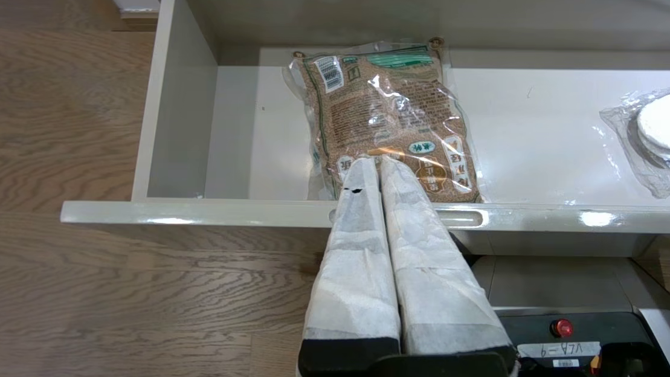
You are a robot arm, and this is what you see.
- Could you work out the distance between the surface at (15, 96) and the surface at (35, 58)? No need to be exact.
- They're about 0.12 m apart.
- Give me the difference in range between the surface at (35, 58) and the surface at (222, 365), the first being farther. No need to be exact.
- Just about 0.23 m.
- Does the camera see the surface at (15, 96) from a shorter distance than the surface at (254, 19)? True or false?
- False.
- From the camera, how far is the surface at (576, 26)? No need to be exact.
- Around 0.51 m.
